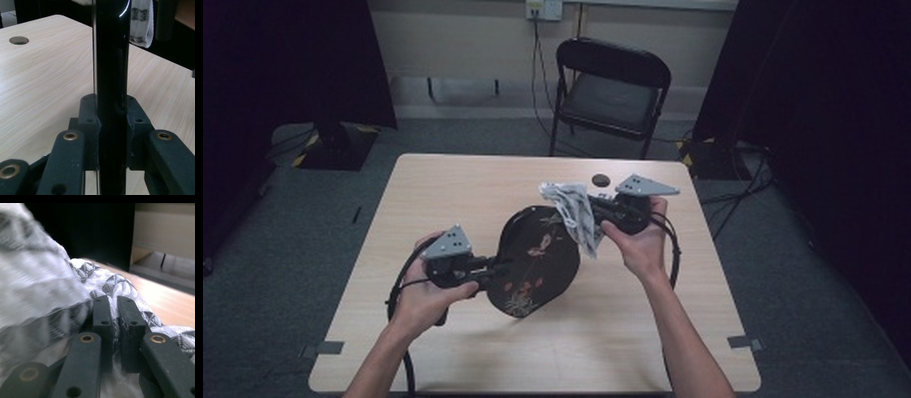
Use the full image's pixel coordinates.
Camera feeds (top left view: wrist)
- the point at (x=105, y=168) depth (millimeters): 87
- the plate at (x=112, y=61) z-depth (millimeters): 77
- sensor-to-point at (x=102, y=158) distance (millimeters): 86
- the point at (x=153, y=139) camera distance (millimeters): 70
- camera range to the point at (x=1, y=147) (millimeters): 237
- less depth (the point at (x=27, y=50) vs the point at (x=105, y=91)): point at (x=105, y=91)
